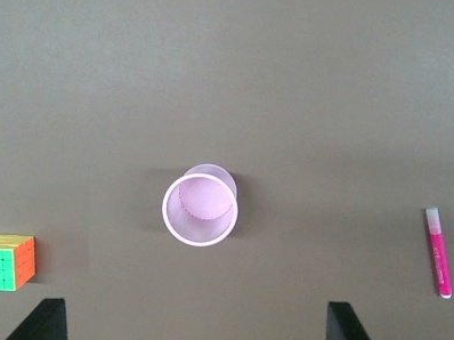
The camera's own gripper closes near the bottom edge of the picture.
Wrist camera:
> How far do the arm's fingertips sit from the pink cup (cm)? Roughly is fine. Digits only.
44
